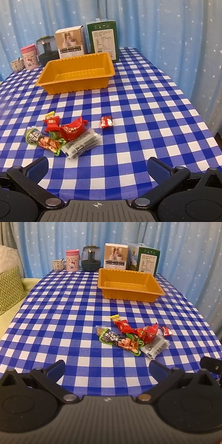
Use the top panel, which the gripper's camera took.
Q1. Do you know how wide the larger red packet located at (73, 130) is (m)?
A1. Roughly 0.037 metres

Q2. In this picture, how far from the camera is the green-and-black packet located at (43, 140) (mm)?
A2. Roughly 339 millimetres

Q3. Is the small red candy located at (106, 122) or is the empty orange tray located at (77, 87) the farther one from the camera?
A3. The empty orange tray

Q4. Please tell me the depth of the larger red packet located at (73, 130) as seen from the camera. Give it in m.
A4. Roughly 0.336 metres

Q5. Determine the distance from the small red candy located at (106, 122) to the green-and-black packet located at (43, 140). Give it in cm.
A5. Roughly 16.1 centimetres

